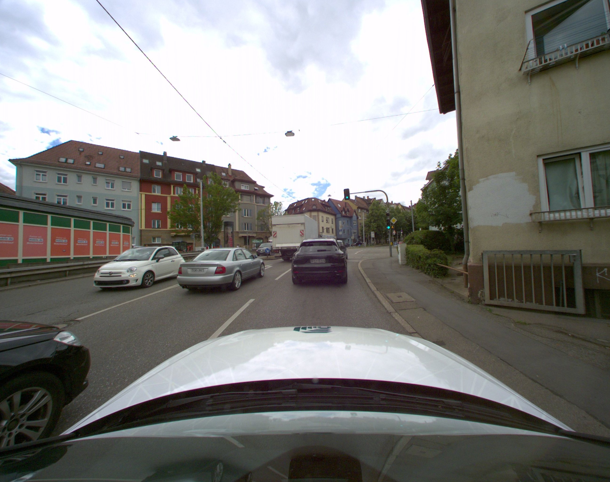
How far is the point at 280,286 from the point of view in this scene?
782 cm

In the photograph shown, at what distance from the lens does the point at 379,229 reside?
62.3 metres

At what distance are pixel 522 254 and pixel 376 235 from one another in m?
60.5

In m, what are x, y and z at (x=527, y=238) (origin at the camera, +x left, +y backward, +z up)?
(-4.39, -4.60, 0.02)

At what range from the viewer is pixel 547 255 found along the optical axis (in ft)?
14.3

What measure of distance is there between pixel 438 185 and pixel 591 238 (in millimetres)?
11846

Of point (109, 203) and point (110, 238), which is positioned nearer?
point (110, 238)

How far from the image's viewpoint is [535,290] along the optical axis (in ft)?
14.5

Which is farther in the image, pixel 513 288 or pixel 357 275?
pixel 357 275

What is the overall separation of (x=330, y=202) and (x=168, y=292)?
74.2 metres

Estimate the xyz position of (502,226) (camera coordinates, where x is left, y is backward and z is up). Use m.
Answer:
(-4.06, -4.80, 0.27)

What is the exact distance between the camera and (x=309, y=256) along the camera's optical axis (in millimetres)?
7617

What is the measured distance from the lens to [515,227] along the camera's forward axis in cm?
469

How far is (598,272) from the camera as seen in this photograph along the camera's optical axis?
13.1 feet

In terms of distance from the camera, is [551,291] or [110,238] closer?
[551,291]

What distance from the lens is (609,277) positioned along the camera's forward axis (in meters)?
3.93

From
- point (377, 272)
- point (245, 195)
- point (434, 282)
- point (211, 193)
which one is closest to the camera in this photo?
point (434, 282)

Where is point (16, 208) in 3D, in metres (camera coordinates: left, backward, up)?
(13.54, -10.55, 1.40)

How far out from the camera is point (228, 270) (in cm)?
690

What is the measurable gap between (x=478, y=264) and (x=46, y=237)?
18527mm

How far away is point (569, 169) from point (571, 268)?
1.92 meters

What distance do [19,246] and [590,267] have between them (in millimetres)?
19650

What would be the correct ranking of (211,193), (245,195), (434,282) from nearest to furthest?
(434,282) < (211,193) < (245,195)
